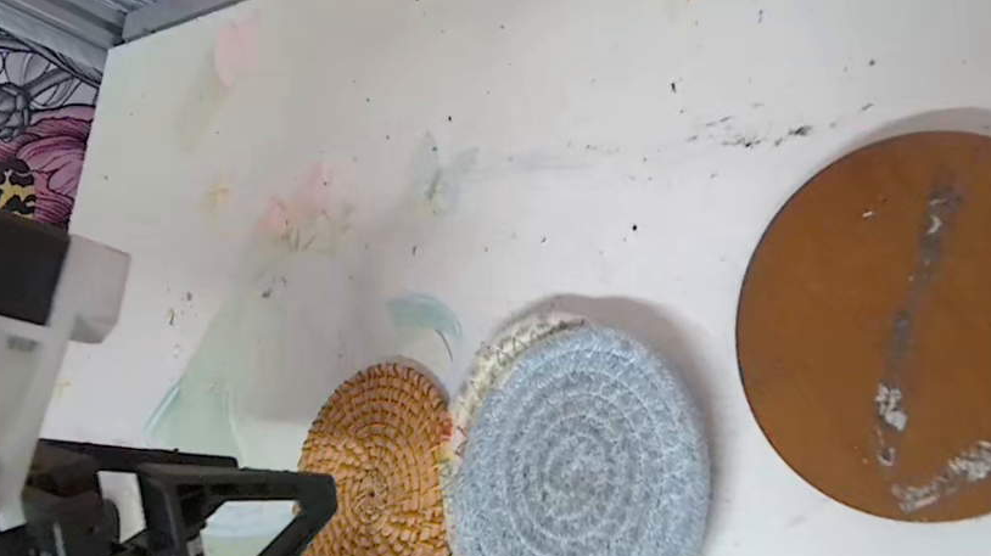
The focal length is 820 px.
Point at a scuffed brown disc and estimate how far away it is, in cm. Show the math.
Position in the image: (934, 314)
Edges: (933, 133), (933, 520)
Apparent size = 520 - 133 = 387 px
Real size ≈ 10.7 cm
Distance = focal length × real size / apparent size = 820 × 10.7 / 387 = 22.7 cm
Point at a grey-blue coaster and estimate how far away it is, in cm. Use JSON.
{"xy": [584, 466], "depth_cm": 29.8}
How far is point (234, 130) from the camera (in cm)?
51.3
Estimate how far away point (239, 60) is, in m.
0.525
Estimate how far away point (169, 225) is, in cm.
53.8
